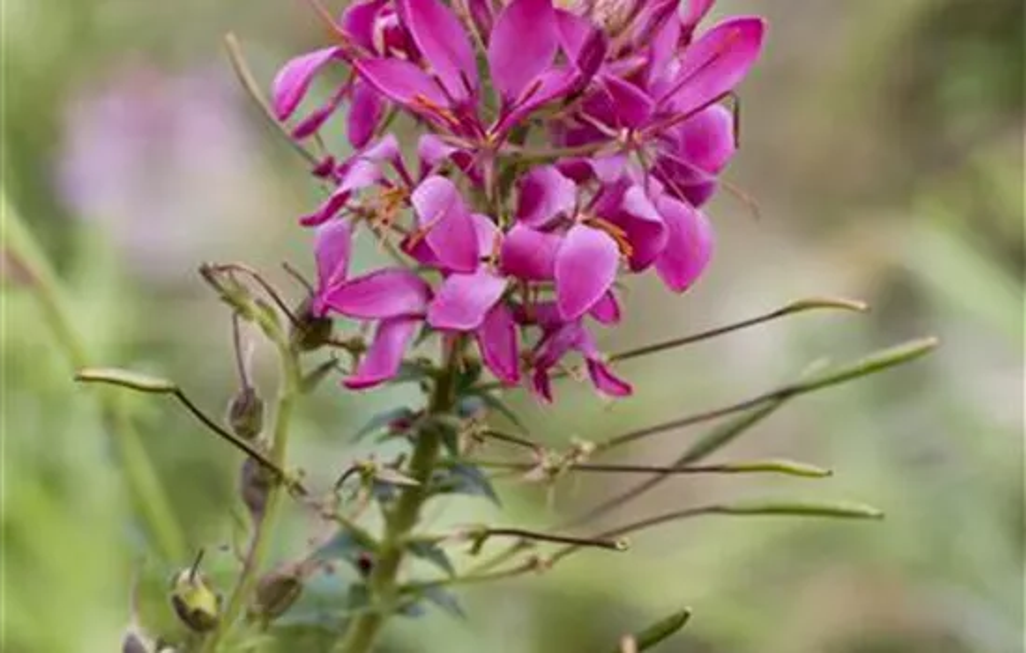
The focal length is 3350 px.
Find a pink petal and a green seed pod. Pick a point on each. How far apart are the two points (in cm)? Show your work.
Pink petal: at (379, 295), depth ≈ 51.8 cm
Green seed pod: at (194, 599), depth ≈ 53.8 cm
Difference in the image plane ≈ 5.7 cm
Depth difference = 53.8 - 51.8 = 2.0 cm
Straight-line distance = √(difference in the image plane² + depth difference²) = √(5.7² + 2.0²) = 6.0 cm
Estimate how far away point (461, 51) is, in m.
0.517
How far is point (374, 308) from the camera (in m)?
0.517
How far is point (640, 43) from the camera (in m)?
0.521
